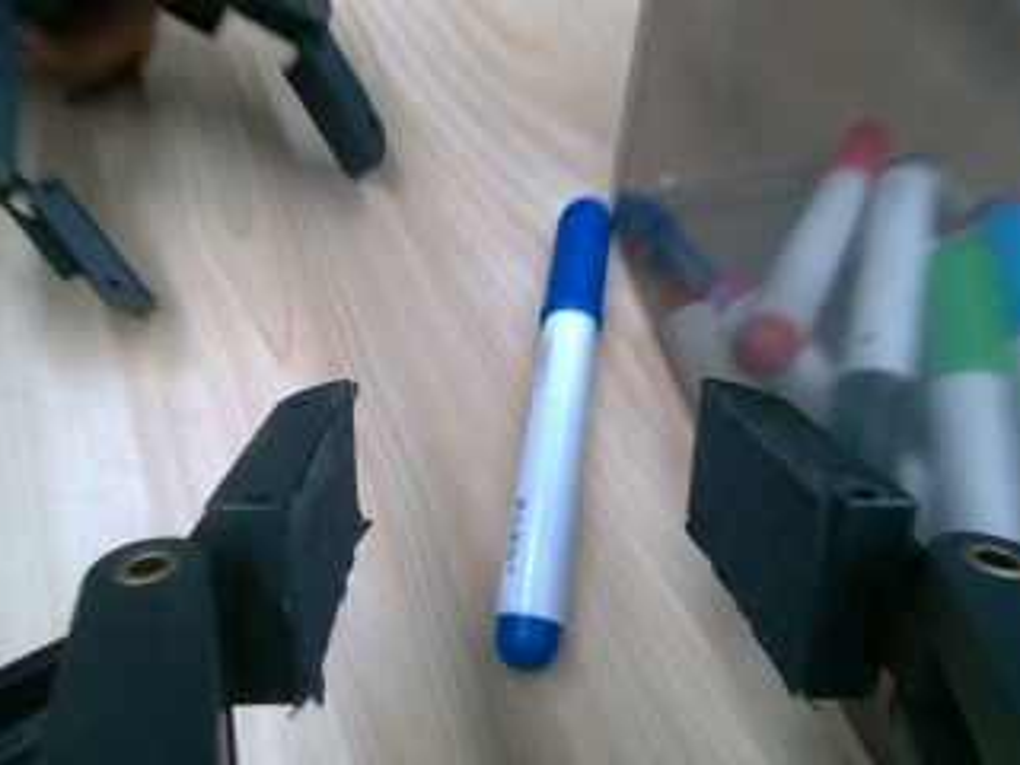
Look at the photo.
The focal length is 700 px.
Q: Do you know how wide the marker seen at column 556, row 463 is (meters)? Reply in plain English.
A: Best guess: 0.014 m.
